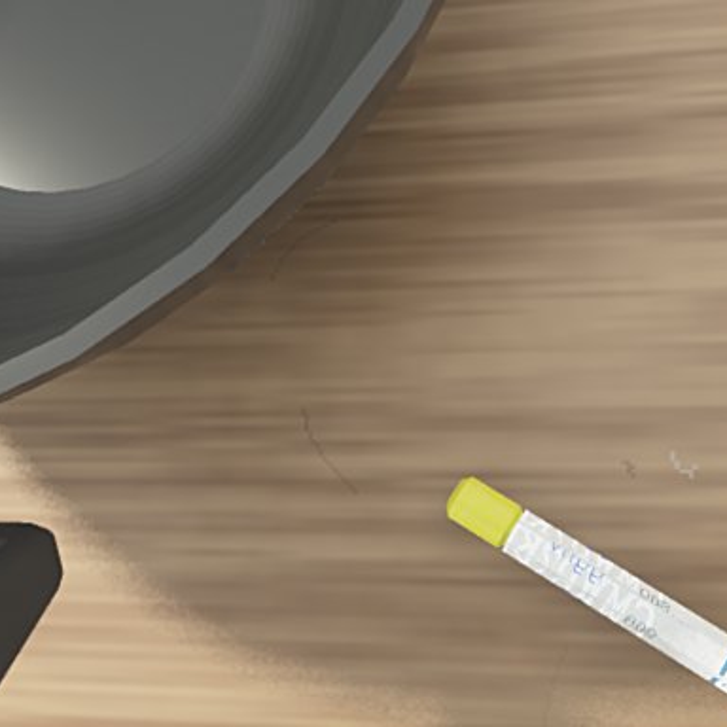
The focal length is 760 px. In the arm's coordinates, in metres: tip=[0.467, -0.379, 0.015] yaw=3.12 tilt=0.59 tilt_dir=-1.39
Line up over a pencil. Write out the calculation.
Pencil: at (646, 612)
Going straight down, the gripper lands at: (473, 547)
Gap right in the picture ≈ 0.027 m
Gap up in the picture ≈ -0.008 m
Picture right, in the arm's axes = (cos(yaw), sin(yaw)) = (cos(3.12), sin(3.12)) = (-1.000, 0.022)
Picture up, in the arm's axes = (-sin(yaw), cos(yaw)) = (-0.022, -1.000)
Move = gap right · picture right + gap up · picture up = 0.027 · (-1.000, 0.022) + (-0.008) · (-0.022, -1.000) = (-0.027, 0.009) m
Target = tip + move = (0.467, -0.379) + (-0.027, 0.009) = (0.440, -0.370) m
Distance to move = √((-0.027)² + 0.009²) = 0.028 m
Lined up before the move (within 0.02 m)? 0.028 ≥ 0.02, so no
